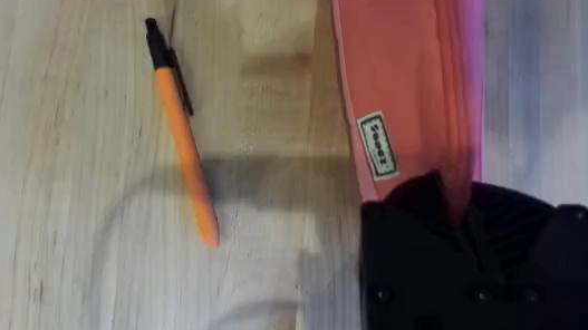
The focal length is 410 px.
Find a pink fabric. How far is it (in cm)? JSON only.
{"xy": [408, 0], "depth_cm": 19.5}
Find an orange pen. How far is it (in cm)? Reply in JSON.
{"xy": [173, 95], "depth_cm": 24.7}
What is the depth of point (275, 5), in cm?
27.0
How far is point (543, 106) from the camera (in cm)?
28.5
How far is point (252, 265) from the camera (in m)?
0.248
